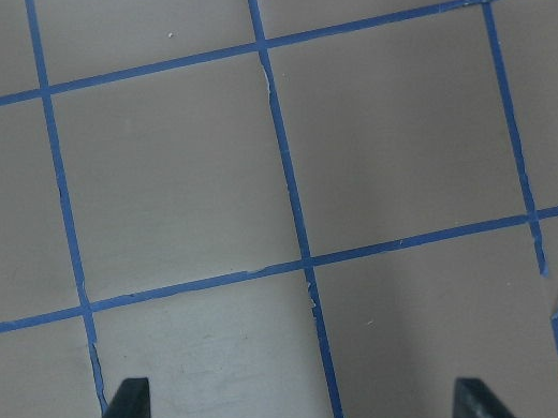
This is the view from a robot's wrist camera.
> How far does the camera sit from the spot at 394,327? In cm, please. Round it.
53
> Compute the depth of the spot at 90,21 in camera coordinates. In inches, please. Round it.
21
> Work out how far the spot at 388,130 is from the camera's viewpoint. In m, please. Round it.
0.54
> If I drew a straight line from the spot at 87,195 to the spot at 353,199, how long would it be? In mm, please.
285
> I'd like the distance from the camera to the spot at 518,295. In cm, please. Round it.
53
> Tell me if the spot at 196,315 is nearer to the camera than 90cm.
Yep
